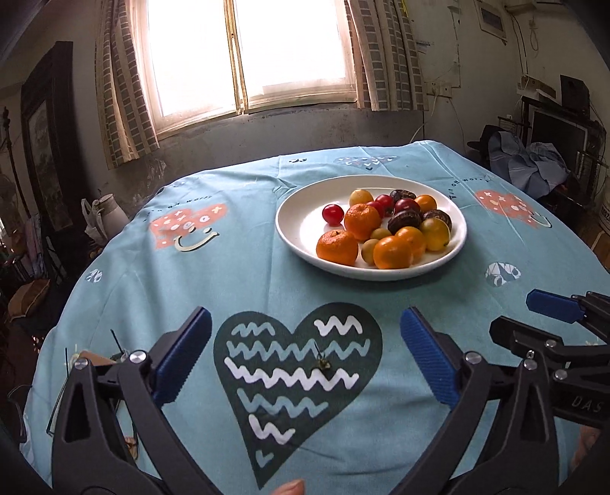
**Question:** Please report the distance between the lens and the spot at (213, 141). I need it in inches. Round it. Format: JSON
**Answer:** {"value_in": 40}

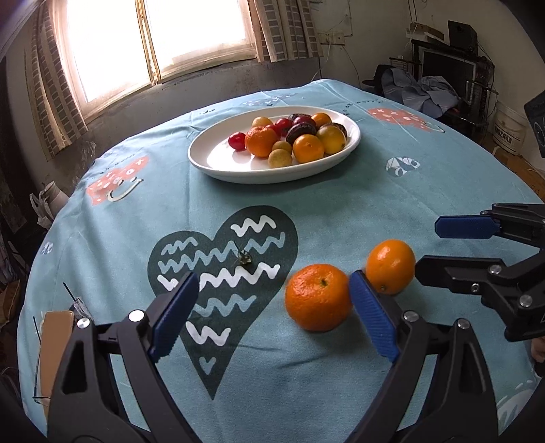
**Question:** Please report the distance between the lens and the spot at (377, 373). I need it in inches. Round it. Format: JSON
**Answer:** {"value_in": 4}

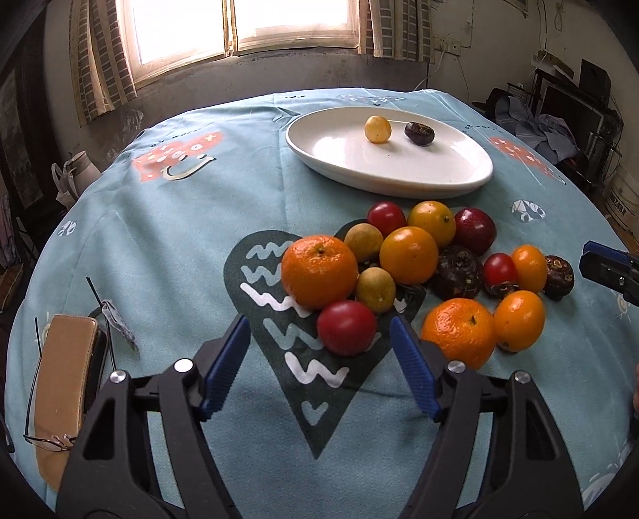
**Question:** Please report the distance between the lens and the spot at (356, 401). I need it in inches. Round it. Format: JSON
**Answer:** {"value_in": 4}

